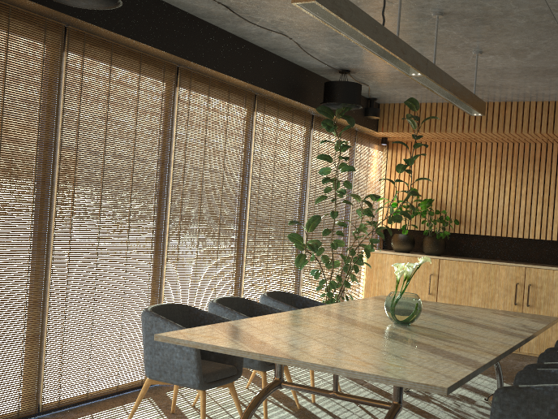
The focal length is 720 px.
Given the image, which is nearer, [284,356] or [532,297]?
[284,356]

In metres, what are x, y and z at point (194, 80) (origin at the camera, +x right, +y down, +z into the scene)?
(-0.84, -1.27, 7.12)

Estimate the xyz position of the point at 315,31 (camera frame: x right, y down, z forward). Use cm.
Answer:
(35, -170, 692)

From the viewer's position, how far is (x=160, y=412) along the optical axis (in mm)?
5956

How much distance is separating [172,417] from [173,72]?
3150 millimetres

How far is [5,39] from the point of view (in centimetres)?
511

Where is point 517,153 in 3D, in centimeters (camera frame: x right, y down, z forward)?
(361, -85, 1094)

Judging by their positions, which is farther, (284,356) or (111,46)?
(111,46)

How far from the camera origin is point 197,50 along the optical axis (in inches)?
265

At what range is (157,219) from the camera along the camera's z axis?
6740mm

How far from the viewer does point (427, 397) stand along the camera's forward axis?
722 cm

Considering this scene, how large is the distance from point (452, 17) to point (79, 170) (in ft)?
11.1

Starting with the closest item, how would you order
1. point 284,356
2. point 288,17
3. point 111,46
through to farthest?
1. point 284,356
2. point 111,46
3. point 288,17

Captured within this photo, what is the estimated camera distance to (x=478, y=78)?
8.55 meters

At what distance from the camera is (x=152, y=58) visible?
6.54 metres

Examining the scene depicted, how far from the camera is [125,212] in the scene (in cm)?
633

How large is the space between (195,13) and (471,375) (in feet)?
13.7

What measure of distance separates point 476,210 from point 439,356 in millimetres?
7249

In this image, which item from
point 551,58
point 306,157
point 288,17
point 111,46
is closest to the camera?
point 111,46

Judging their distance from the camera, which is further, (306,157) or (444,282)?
(444,282)

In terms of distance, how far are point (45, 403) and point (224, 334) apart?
78.3 inches

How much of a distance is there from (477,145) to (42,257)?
7.65 meters

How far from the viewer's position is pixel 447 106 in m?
10.3
